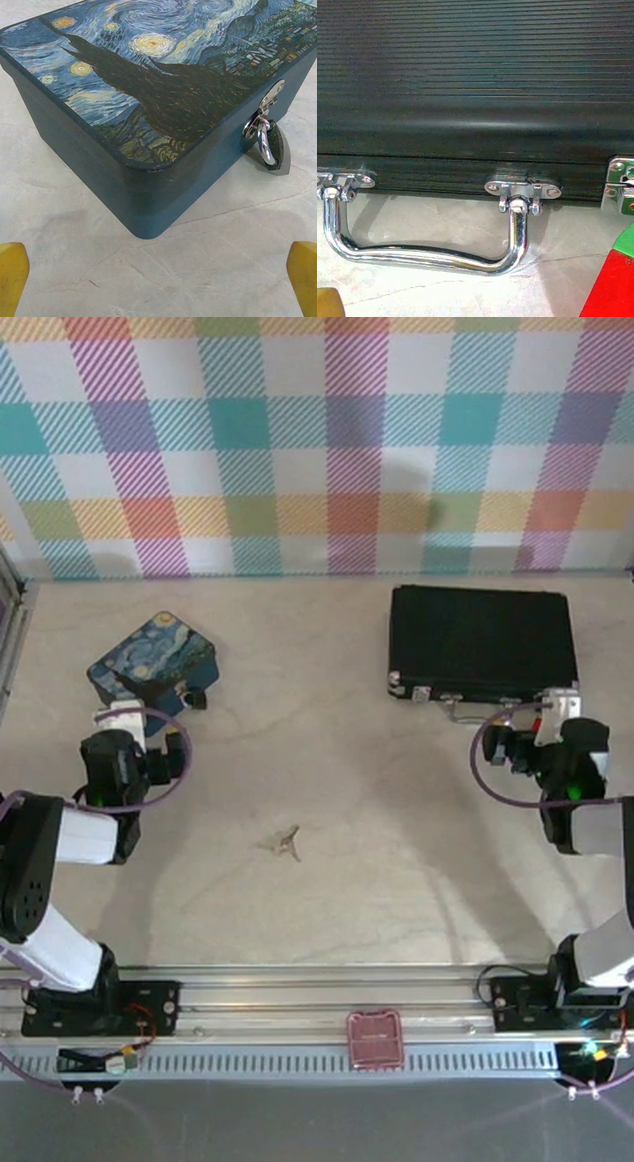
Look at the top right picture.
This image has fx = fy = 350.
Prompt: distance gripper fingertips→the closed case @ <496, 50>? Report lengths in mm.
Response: 124 millimetres.

